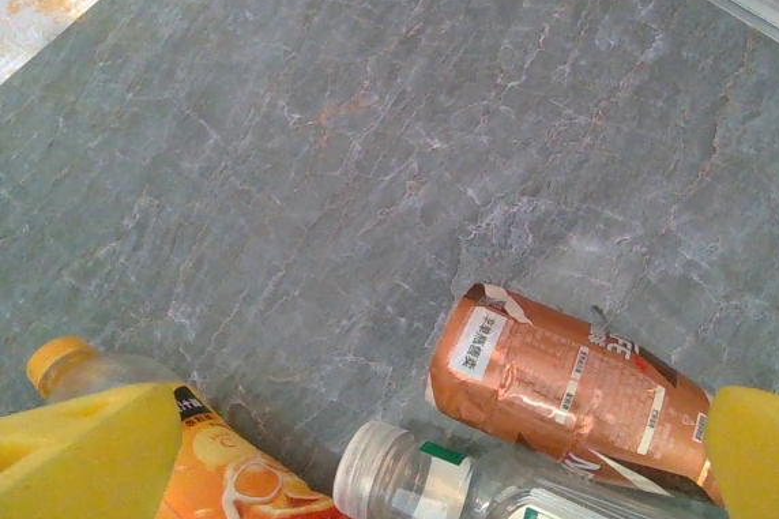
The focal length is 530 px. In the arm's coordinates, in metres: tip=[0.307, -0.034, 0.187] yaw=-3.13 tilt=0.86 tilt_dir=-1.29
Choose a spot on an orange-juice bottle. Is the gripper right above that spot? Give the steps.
Orange-juice bottle: at (232, 492)
Spot straight below the gripper: (537, 411)
Offset right in the picture ≈ -0.129 m
Offset up in the picture ≈ -0.032 m
Picture right, in the arm's axes = (cos(yaw), sin(yaw)) = (cos(-3.13), sin(-3.13)) = (-1.000, -0.012)
Picture up, in the arm's axes = (-sin(yaw), cos(yaw)) = (0.012, -1.000)
Move = offset right × picture right + offset up × picture up = -0.129 × (-1.000, -0.012) + (-0.032) × (0.012, -1.000) = (0.129, 0.034) m
Goal = tip + move = (0.307, -0.034) + (0.129, 0.034) = (0.436, 0.000) m
Length of the move = √(0.129² + 0.034²) = 0.133 m
Lined up (within 0.02 m)? 0.133 ≥ 0.02, so no
